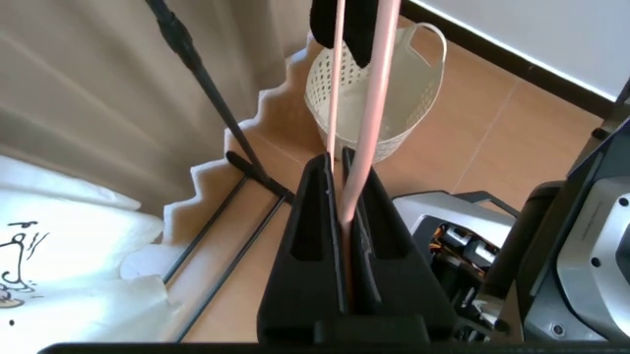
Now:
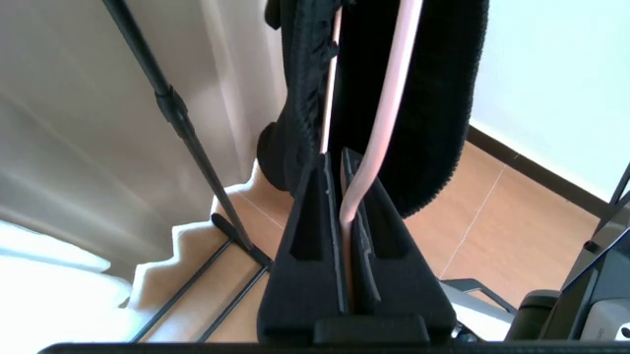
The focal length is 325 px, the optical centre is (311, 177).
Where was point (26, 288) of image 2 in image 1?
[73, 225]
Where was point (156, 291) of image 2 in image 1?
[184, 228]
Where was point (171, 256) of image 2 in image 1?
[194, 194]
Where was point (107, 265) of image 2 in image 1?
[138, 204]
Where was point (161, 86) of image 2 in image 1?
[164, 12]
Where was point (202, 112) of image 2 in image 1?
[203, 46]
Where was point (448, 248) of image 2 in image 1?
[459, 166]
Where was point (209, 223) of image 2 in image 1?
[224, 161]
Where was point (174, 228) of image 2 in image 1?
[192, 169]
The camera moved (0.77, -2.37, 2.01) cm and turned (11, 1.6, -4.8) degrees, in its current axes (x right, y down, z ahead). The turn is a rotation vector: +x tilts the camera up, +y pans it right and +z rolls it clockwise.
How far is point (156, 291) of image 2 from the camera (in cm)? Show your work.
Match in image 1: (184, 228)
Lens distortion: small
Corrected for the turn = (184, 228) rotated by (-11, -1.6, 4.8) degrees = (160, 284)
Shift in y = 284 − 291 = -7 px, too small to triangulate
Depth by eye ≈ 112.0 cm
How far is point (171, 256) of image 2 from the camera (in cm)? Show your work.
Match in image 1: (194, 194)
Lens distortion: small
Corrected for the turn = (194, 194) rotated by (-11, -1.6, 4.8) degrees = (177, 248)
Shift in y = 248 − 256 = -8 px, too small to triangulate
Depth by eye ≈ 114.0 cm
